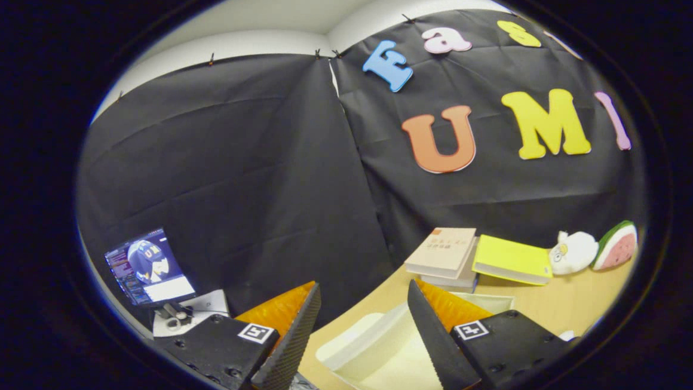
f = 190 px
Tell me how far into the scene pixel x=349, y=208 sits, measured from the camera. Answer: 92.8 centimetres.
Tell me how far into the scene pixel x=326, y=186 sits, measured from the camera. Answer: 88.7 centimetres.
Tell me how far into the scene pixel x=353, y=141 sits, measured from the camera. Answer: 98.1 centimetres.
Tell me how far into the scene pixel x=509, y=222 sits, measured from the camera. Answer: 56.7 centimetres.
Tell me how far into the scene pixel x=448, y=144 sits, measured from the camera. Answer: 71.3 centimetres.
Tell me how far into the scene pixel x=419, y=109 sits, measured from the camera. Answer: 75.6 centimetres.
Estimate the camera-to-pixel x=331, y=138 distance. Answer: 92.0 centimetres.
